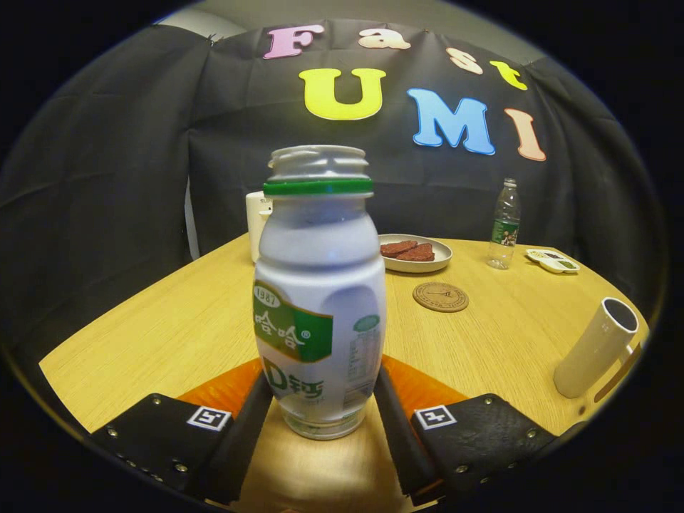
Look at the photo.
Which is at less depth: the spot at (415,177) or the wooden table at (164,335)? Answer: The wooden table at (164,335)
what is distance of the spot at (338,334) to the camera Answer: 8.0 cm
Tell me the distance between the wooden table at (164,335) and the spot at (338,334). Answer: 26.5 cm
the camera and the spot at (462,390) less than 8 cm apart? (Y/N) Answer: N
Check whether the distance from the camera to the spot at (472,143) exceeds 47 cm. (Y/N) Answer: Y
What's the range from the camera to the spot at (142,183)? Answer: 49.2 cm
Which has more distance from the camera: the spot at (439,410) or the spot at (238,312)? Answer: The spot at (238,312)
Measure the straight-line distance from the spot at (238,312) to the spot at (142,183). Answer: 63.7 cm
